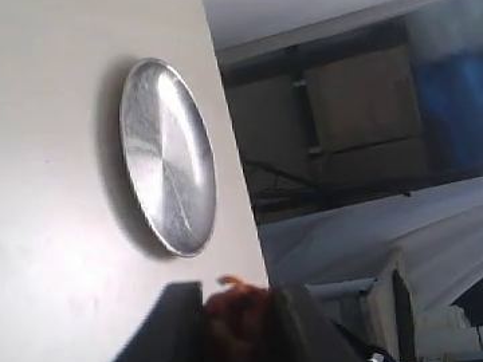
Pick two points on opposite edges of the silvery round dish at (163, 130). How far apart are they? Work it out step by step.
Physical size ≈ 20.1 cm
Edges: (144, 61), (193, 253)
Size in the image = √((193 - 144)² + (253 - 61)²) = 198 px
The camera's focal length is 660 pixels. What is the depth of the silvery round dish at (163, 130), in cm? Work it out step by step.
Depth = focal length · physical size / size in the image = 660 · 20.1 / 198 = 67.0 cm
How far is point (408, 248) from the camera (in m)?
2.229
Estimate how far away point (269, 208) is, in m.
2.628
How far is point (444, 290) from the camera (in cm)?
216.4
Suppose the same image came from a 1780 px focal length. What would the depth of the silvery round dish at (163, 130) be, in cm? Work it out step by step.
Depth = focal length · physical size / size in the image = 1780 · 20.1 / 198 = 180.7 cm
